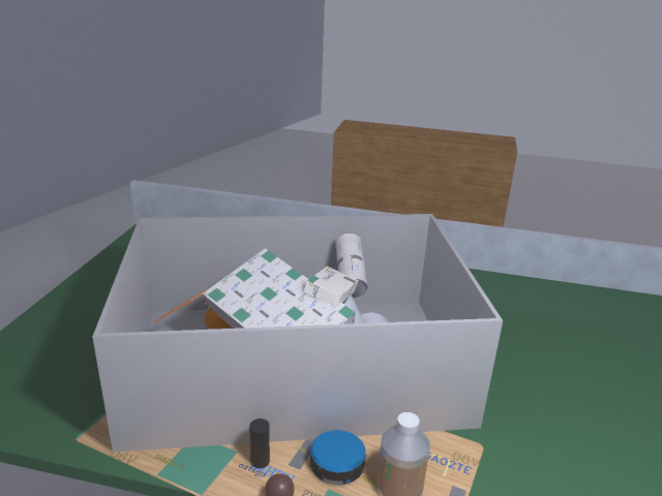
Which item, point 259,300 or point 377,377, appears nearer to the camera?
point 377,377

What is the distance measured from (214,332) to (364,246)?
494mm

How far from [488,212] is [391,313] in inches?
53.10

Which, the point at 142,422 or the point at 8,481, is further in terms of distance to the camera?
the point at 8,481

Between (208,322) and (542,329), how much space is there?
70.8cm

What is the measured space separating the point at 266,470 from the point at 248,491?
0.147 feet

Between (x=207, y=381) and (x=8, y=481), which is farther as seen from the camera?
(x=8, y=481)

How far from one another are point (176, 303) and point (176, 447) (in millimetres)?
396

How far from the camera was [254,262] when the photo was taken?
1.08 m

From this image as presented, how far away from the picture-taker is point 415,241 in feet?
4.20

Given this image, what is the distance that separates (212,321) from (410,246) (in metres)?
0.44

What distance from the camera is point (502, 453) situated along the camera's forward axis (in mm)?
962

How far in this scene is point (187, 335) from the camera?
85.2cm

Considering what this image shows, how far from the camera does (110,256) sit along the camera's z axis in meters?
1.49

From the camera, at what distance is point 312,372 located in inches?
35.84

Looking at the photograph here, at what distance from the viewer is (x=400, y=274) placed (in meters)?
1.31

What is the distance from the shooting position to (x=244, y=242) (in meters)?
1.23

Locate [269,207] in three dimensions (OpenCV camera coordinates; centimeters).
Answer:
(-16.2, -10.7, 156.5)

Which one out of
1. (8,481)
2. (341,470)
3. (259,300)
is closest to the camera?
(341,470)

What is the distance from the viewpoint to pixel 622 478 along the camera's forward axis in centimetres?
92.4

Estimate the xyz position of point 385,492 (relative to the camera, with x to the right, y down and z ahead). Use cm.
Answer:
(7.8, 35.2, 85.6)

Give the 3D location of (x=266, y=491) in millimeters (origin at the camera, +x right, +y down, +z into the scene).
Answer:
(-92, 345, 845)

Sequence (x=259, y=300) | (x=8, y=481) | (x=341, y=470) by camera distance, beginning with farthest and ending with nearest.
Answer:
1. (x=8, y=481)
2. (x=259, y=300)
3. (x=341, y=470)
